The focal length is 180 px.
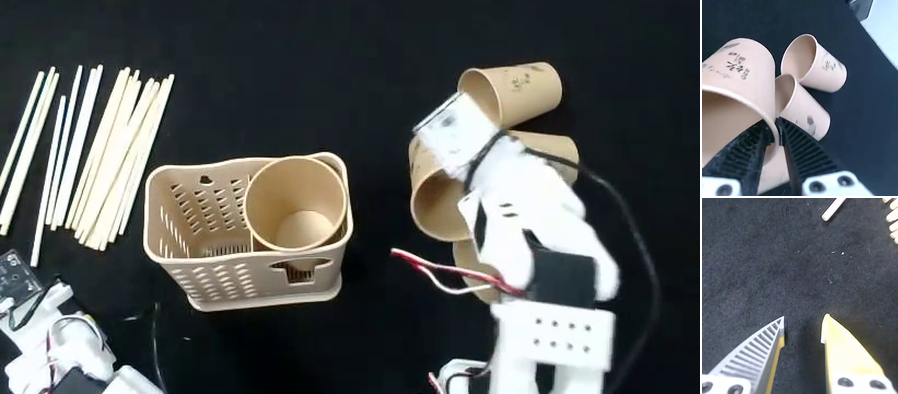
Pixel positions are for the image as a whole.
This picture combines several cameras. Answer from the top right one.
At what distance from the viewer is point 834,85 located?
29.7cm

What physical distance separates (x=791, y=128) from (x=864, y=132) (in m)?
0.295

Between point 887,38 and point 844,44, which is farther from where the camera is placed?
point 887,38

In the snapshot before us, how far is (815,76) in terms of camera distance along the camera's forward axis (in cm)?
26.2

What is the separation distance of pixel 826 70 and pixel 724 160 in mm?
206

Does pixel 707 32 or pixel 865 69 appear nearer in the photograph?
pixel 707 32

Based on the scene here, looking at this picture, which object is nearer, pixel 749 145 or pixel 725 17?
pixel 749 145

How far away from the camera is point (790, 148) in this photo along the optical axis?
0.337 ft

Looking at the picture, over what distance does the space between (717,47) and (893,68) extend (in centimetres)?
40.6

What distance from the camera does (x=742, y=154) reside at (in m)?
0.095

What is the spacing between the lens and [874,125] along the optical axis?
1.302 ft

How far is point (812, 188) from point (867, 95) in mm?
347

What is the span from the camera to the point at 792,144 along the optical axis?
10.5cm

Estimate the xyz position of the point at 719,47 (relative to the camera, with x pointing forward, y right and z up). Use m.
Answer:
(0.231, -0.102, 0.065)

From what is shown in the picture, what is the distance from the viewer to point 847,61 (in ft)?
1.204

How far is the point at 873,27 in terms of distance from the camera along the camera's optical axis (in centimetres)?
91.6

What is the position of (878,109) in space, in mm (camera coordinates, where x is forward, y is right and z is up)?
(410, 168, -25)
